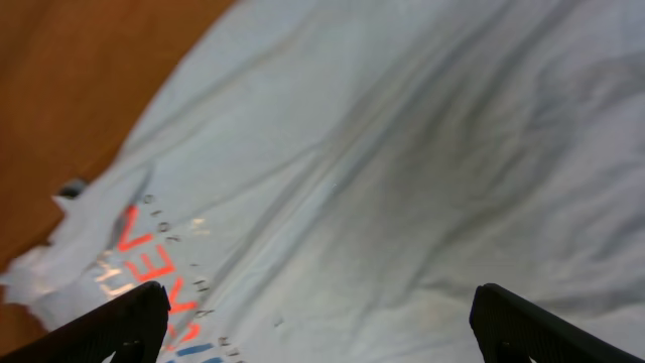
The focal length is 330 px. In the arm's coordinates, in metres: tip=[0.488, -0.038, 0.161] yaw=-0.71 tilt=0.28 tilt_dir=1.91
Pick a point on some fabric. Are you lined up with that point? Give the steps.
Fabric: pixel (377, 161)
Where the gripper would land: (374, 163)
Offset right in the image ≈ 0.002 m
Offset up in the image ≈ 0.002 m
Image right, in the arm's axes = (cos(yaw), sin(yaw)) = (cos(-0.71), sin(-0.71)) = (0.758, -0.652)
Image up, in the arm's axes = (-sin(yaw), cos(yaw)) = (0.652, 0.758)
Move = offset right * image right + offset up * image up = 0.002 * (0.758, -0.652) + 0.002 * (0.652, 0.758) = (0.003, 0.000) m
New position = tip + move = (0.488, -0.038) + (0.003, 0.000) = (0.491, -0.038) m
Distance to move = sqrt(0.003^2 + 0.000^2) = 0.003 m
Lined up (within 0.02 m)? 0.003 < 0.02, so yes
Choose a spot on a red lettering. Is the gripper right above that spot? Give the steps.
Red lettering: pixel (164, 270)
Where the gripper would land: (374, 163)
Offset right in the image ≈ -0.214 m
Offset up in the image ≈ -0.133 m
Image right, in the arm's axes = (cos(yaw), sin(yaw)) = (cos(-0.71), sin(-0.71)) = (0.758, -0.652)
Image up, in the arm's axes = (-sin(yaw), cos(yaw)) = (0.652, 0.758)
Move = offset right * image right + offset up * image up = -0.214 * (0.758, -0.652) + (-0.133) * (0.652, 0.758) = (-0.249, 0.039) m
New position = tip + move = (0.488, -0.038) + (-0.249, 0.039) = (0.239, 0.001) m
Distance to move = sqrt((-0.249)^2 + 0.039^2) = 0.252 m
Lined up (within 0.02 m)? 0.252 >= 0.02, so no
